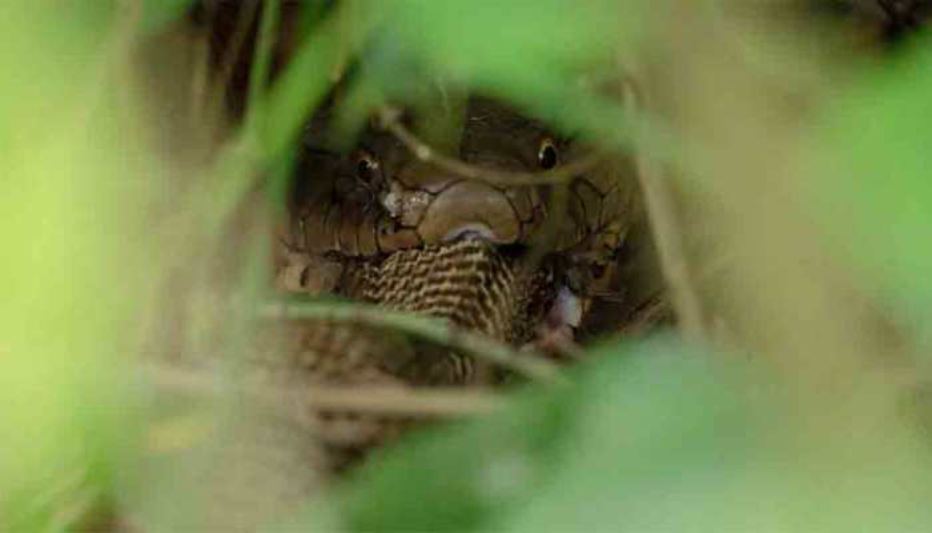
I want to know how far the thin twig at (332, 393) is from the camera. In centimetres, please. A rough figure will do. 37
